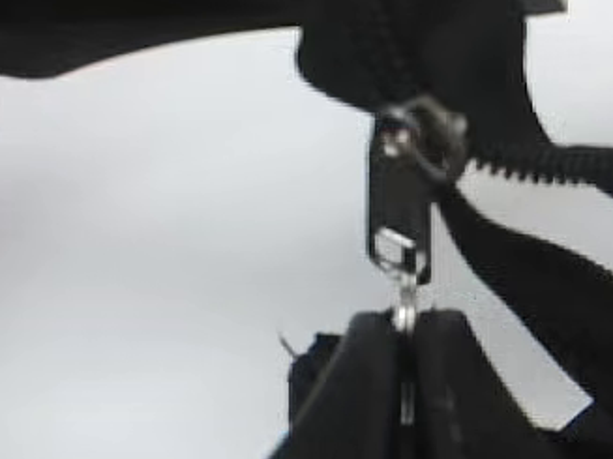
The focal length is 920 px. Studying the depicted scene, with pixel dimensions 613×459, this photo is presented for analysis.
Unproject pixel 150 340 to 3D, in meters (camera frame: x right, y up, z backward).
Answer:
(-0.060, -0.043, -0.374)

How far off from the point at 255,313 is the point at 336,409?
0.27 metres

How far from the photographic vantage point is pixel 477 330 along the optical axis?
0.32m

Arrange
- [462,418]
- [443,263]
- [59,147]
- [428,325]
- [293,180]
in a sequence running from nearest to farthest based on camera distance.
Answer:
[462,418] → [428,325] → [443,263] → [293,180] → [59,147]

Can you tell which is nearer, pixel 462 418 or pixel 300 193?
pixel 462 418

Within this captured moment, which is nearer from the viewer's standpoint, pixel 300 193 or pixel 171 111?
pixel 300 193

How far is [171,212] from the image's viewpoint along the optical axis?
40.2 centimetres

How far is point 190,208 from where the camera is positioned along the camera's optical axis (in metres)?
0.40

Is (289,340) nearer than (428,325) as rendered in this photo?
No

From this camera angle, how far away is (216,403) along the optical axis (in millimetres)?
348

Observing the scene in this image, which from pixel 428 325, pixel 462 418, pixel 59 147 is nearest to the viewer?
pixel 462 418

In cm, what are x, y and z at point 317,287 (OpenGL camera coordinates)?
(0.4, -2.2, -35.5)

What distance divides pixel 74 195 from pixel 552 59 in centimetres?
21.9

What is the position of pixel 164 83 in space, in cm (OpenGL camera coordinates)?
(-6.6, 6.9, -44.2)

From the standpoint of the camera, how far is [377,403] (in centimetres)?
9.4

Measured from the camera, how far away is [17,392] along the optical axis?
1.273ft

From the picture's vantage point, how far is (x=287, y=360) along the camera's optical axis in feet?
1.13

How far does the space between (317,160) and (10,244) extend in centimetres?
14.5

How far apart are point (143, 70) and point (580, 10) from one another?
209 millimetres

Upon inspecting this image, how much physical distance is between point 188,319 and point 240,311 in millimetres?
23

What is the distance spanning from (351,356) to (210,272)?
0.28 meters

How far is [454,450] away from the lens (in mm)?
85

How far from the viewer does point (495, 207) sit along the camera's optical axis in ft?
1.12
